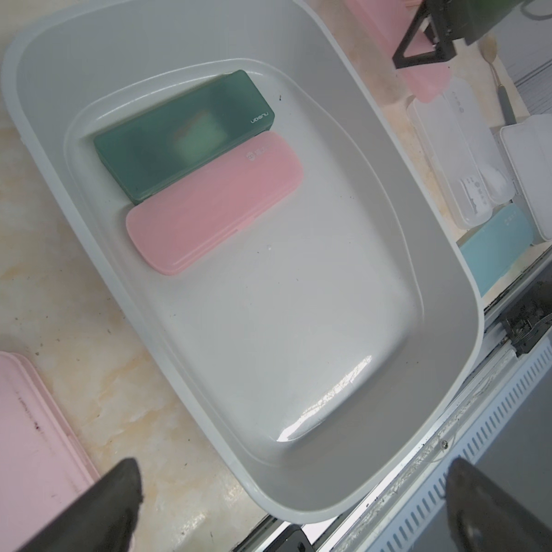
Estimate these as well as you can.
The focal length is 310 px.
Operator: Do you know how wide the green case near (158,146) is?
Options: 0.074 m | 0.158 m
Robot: 0.074 m
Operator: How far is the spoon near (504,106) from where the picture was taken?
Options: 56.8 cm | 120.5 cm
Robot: 56.8 cm
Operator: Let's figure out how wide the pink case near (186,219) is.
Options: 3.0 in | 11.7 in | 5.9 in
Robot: 3.0 in
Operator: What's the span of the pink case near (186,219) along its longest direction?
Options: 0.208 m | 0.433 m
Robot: 0.208 m
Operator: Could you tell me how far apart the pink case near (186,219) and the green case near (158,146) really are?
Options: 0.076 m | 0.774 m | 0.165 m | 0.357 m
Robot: 0.076 m
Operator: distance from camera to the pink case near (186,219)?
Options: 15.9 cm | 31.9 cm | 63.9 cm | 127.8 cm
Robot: 31.9 cm
